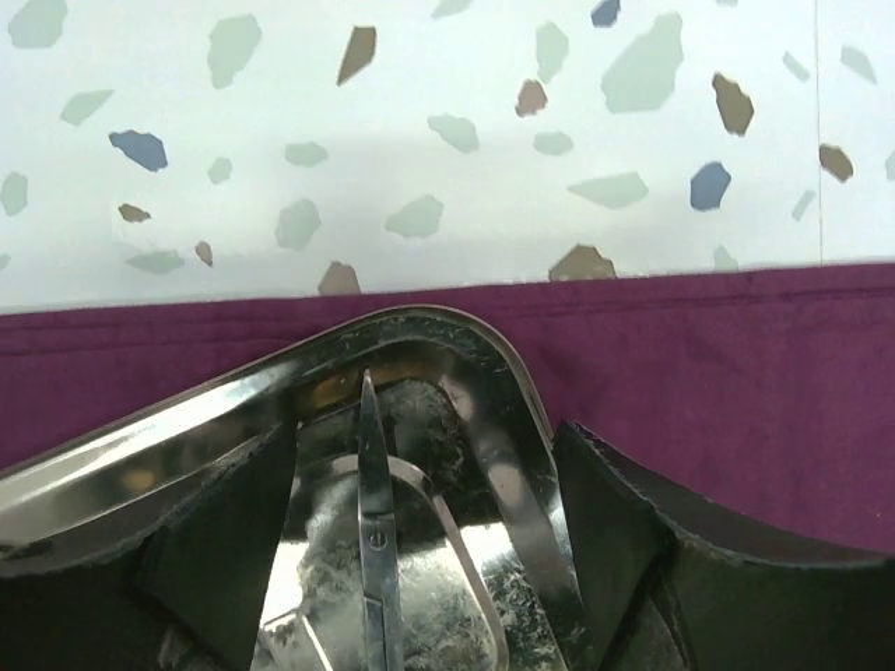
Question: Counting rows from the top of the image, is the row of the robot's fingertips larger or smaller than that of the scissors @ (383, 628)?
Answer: Smaller

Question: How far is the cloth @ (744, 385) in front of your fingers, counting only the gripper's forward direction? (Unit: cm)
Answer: 2.0 cm

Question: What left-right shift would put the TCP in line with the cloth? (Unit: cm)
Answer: 9.8 cm right

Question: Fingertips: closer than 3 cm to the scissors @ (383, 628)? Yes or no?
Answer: No

